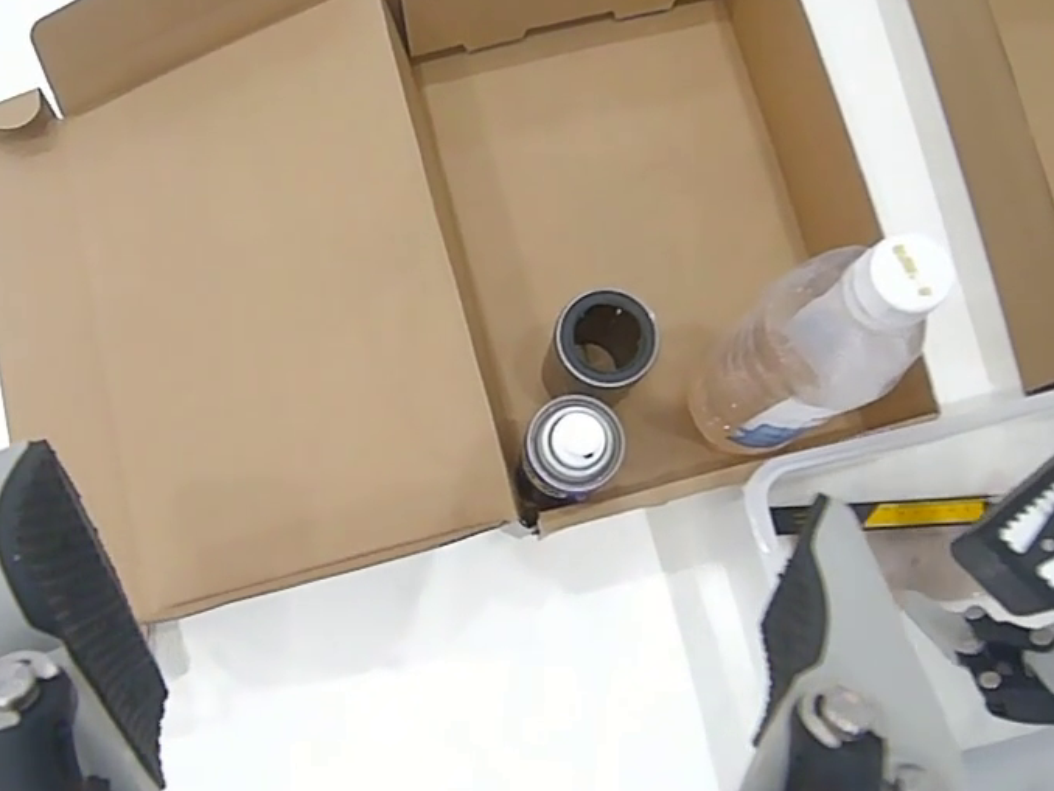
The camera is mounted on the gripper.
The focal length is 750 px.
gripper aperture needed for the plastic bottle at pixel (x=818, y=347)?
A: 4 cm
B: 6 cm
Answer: B
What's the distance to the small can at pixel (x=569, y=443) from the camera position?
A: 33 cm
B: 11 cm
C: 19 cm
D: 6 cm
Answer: A
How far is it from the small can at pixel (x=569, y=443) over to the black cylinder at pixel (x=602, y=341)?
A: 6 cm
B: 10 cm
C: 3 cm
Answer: B
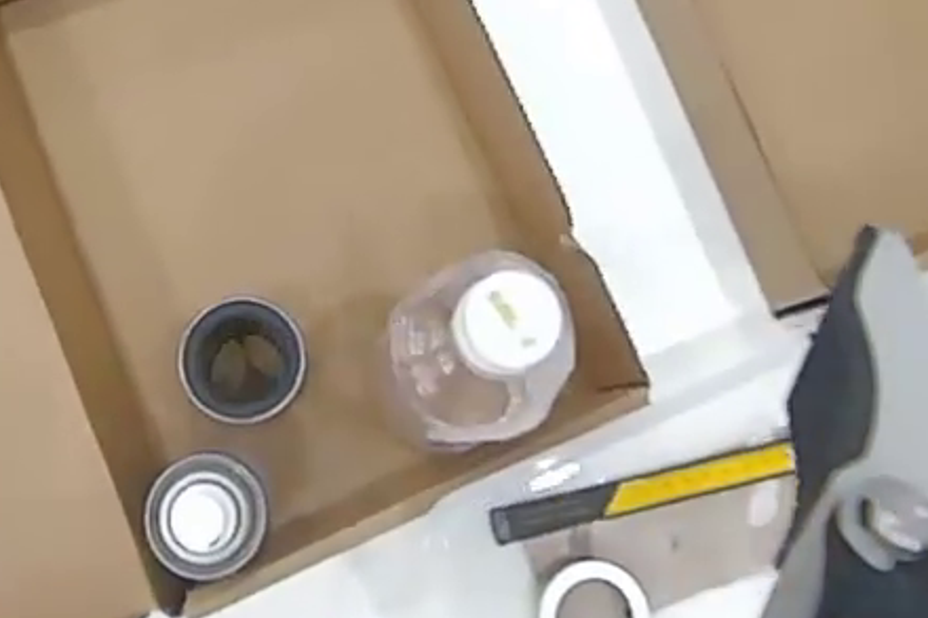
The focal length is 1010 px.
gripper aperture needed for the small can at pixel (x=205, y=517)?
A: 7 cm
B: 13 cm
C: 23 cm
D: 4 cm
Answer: D
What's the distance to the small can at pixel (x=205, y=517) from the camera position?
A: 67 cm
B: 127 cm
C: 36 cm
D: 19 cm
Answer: C
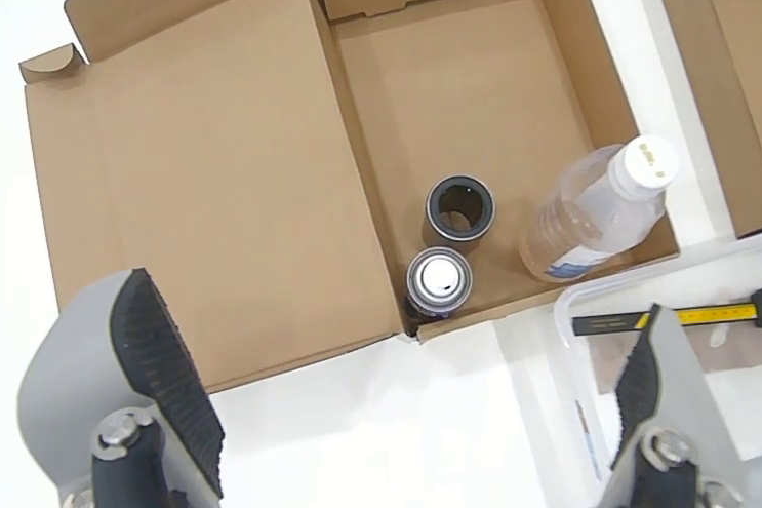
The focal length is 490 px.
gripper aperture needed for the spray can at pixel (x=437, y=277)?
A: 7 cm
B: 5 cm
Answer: B
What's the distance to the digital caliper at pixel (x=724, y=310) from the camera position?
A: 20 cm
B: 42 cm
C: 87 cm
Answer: B
